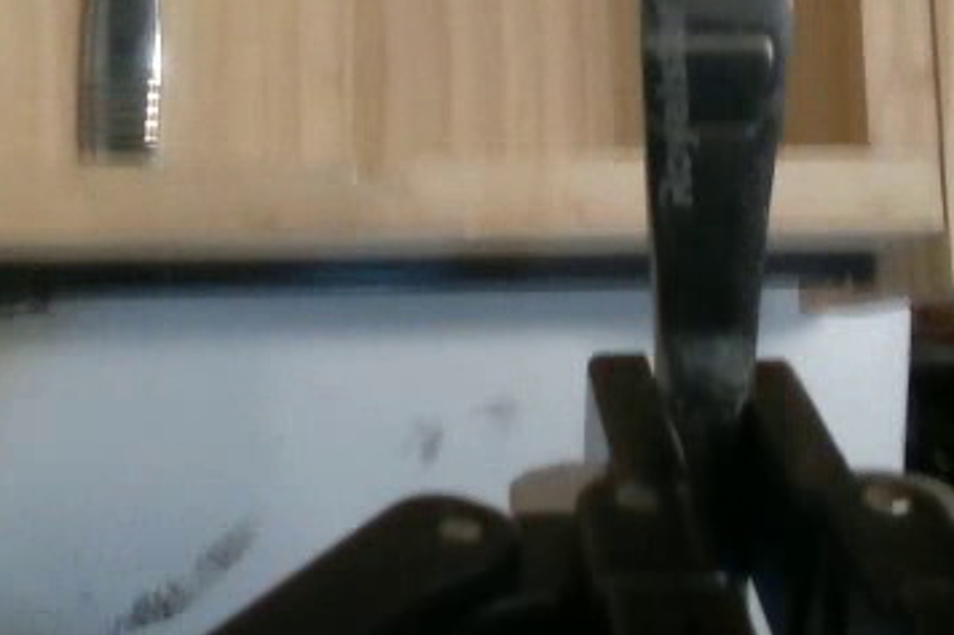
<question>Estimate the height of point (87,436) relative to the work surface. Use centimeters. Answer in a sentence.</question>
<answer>Its height is 0.0 cm.</answer>
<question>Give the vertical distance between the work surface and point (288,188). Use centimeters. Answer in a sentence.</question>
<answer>It's 11.0 cm up.</answer>
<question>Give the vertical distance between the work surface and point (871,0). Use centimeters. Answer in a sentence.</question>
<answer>Its height is 10.3 cm.</answer>
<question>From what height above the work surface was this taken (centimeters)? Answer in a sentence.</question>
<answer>It's 42.5 cm up.</answer>
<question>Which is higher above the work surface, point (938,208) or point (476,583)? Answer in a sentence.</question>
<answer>Point (476,583) is higher.</answer>
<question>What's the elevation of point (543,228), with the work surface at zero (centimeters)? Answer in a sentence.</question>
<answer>Its height is 10.8 cm.</answer>
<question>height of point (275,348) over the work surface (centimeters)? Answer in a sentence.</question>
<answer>Its height is 0.0 cm.</answer>
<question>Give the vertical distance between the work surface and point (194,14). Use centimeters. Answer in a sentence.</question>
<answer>It's 1.7 cm up.</answer>
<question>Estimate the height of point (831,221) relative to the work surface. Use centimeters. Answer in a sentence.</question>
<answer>Its height is 10.7 cm.</answer>
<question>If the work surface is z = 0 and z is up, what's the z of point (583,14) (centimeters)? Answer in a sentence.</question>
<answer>It's 1.7 cm up.</answer>
